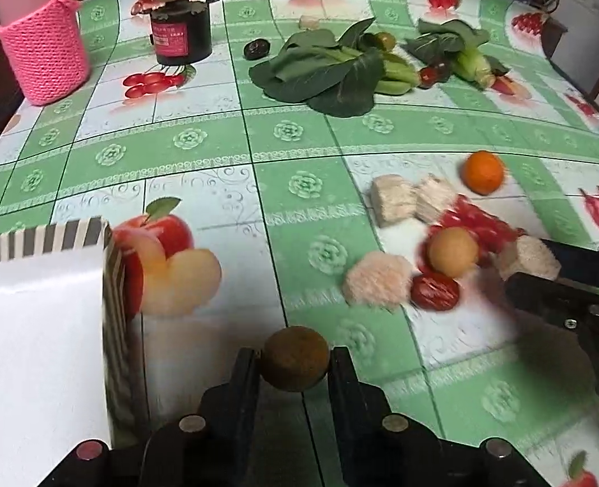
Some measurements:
How far does the spot at 526,217 lie from the point of view of this shot (millimetres)? Tell me briefly.
Answer: It's roughly 209 millimeters from the lens.
Estimate depth: the spot at 150,174. Give it in millimetres. Tell me briefly.
Answer: Roughly 203 millimeters.
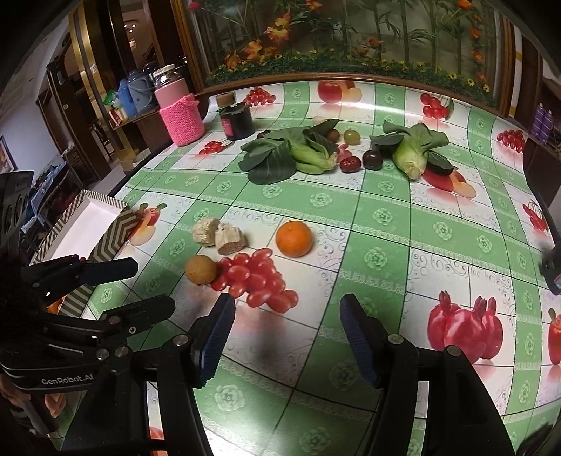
How far does the spot at 167,281 lie from the point of view of this shot (millimetres)? Tell me briefly.
Answer: It's roughly 190 millimeters from the lens.
Estimate depth: the spot at 339,338. Give it in millimetres. Tell me briefly.
Answer: Roughly 139 millimeters.
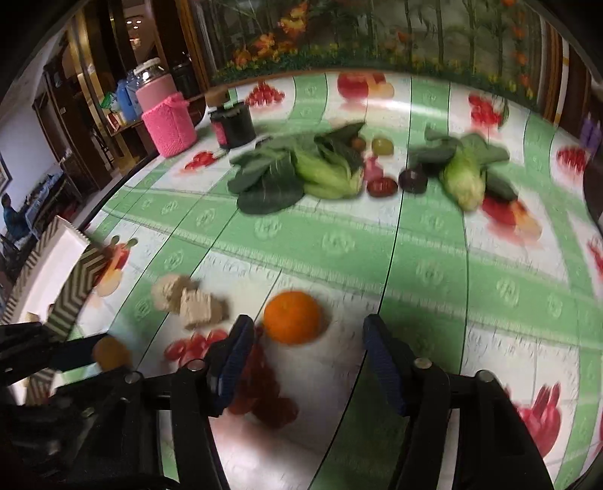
How far does the spot at 501,302 lie from the point of view of this shot (millimetres)? Tell me briefly.
Answer: It's roughly 118 millimeters from the lens.
Estimate depth: the spot at 280,125. Give it in millimetres. Tell me briefly.
Answer: Roughly 327 millimeters.
